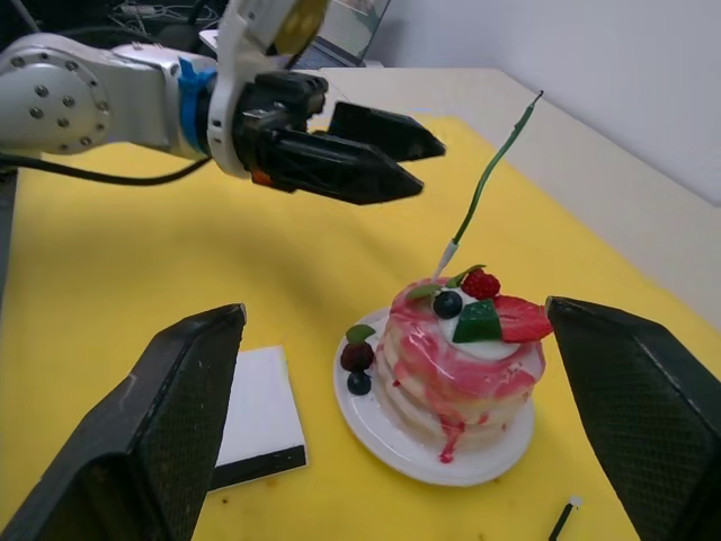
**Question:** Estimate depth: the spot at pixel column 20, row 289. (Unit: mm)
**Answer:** 282 millimetres

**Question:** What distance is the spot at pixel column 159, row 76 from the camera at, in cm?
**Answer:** 24.1 centimetres

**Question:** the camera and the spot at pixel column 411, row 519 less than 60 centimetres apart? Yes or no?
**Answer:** yes

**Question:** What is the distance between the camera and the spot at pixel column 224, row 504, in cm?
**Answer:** 21.1 centimetres

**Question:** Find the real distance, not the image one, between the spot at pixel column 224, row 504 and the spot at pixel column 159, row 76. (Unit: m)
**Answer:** 0.227 metres

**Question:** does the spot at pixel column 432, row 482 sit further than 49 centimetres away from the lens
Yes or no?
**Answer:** no

